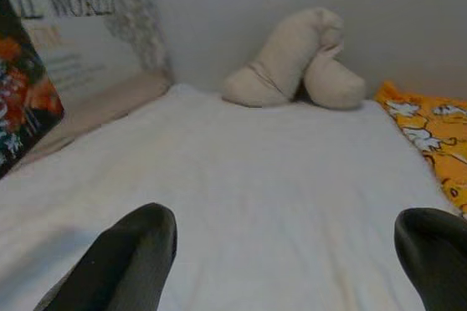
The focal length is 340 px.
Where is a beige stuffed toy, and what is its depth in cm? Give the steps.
Location: (295, 60)
Edges: (294, 95), (296, 13)
Apparent size = √((296 - 294)² + (95 - 13)²) = 82 px
True size ≈ 25.7 cm
Depth = focal length × true size / apparent size = 340 × 25.7 / 82 = 106.6 cm
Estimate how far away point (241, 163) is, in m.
0.704
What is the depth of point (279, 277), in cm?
41.2
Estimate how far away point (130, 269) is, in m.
0.068
